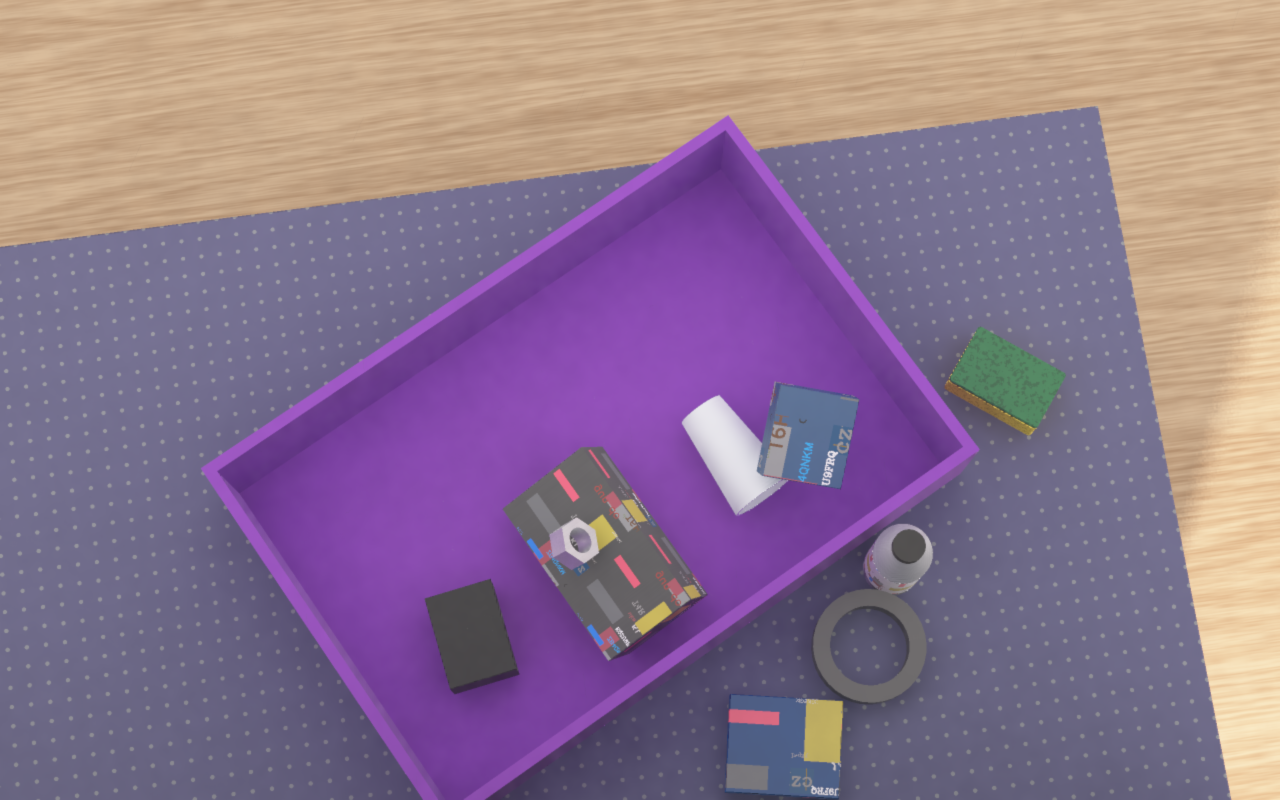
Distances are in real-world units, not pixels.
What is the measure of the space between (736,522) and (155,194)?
1.247 meters

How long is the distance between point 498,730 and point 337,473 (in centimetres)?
29.7

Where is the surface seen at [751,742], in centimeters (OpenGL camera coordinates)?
(10.5, -32.4, -204.9)

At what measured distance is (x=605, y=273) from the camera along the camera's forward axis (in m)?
2.168

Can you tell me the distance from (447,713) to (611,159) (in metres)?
1.154

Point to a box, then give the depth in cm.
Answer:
(783, 746), 204.8 cm

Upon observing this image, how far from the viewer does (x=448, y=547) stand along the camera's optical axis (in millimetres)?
2107

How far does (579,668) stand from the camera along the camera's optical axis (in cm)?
208.2

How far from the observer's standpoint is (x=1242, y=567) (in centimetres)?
290.3

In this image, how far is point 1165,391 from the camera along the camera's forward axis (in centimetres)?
295.5

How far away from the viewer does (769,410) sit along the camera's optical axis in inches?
80.74

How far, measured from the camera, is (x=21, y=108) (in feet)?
9.965

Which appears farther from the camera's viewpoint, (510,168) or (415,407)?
(510,168)

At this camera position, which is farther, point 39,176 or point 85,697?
point 39,176

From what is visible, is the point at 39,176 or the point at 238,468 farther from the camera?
the point at 39,176

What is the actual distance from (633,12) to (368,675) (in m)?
1.307

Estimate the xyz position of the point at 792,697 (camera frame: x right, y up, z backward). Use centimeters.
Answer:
(14.6, -28.5, -208.0)

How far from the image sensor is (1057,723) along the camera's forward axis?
207.5 centimetres
